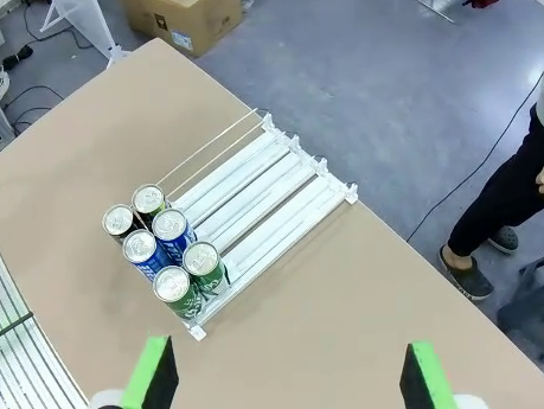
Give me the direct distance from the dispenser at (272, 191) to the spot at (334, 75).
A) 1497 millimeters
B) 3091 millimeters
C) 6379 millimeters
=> A
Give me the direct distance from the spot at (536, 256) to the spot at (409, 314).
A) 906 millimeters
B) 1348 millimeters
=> B
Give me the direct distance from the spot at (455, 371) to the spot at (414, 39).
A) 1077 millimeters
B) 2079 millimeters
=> B
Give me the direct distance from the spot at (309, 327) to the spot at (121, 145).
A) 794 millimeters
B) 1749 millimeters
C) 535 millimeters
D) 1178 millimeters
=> C
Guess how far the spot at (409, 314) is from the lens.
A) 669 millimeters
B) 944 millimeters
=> A
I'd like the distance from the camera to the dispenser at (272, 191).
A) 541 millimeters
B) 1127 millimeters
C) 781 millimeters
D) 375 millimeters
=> C
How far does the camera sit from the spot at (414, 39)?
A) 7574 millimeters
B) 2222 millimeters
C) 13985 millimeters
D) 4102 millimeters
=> B
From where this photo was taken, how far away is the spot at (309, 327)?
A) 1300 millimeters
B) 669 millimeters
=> B
